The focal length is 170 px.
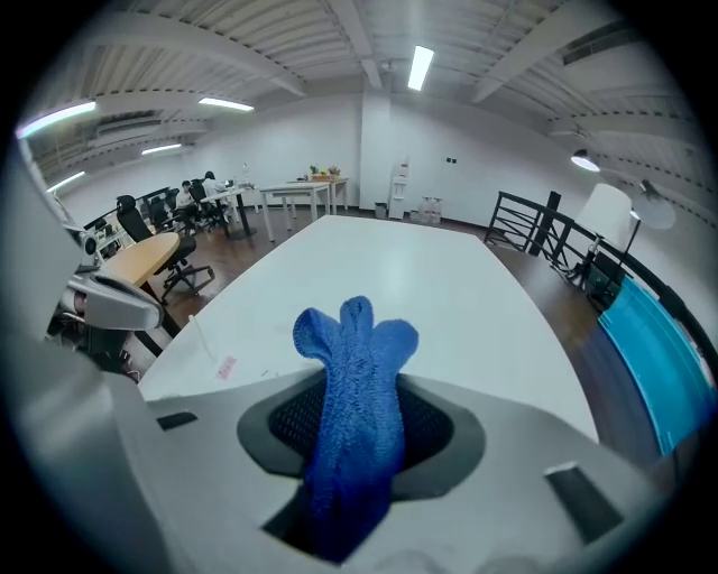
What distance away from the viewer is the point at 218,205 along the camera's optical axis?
2.23 meters

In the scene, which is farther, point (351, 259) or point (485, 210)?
point (485, 210)

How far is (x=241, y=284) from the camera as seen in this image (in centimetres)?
26.6

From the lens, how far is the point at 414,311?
237 mm

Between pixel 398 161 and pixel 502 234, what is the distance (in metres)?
2.30

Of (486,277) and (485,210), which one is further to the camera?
(485,210)

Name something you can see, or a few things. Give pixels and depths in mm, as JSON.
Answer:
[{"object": "cloth", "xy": [356, 388], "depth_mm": 73}]

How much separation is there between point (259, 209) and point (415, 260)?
488.2cm

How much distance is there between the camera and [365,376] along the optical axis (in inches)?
3.05

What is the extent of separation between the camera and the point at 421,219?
329.5cm

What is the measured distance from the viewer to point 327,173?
120.81 inches

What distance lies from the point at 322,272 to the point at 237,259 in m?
2.26

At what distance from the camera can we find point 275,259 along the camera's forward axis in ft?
1.11

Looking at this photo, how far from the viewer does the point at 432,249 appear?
0.41 metres

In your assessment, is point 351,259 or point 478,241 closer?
point 351,259

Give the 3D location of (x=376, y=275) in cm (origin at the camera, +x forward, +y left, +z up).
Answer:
(30.6, -2.8, 1.6)

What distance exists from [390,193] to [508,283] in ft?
11.17

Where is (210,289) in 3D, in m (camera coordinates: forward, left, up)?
(1.423, 1.583, -0.064)
